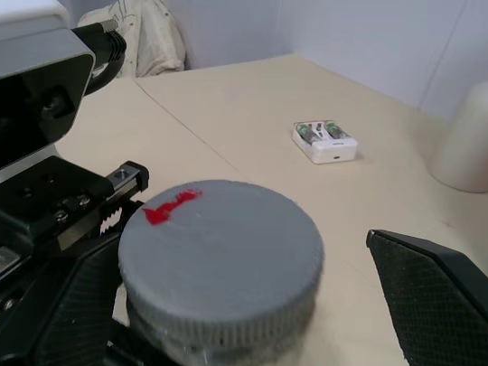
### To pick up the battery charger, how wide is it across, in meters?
0.076 metres or so.

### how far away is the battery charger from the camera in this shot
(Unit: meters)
I'd say 0.460 metres.

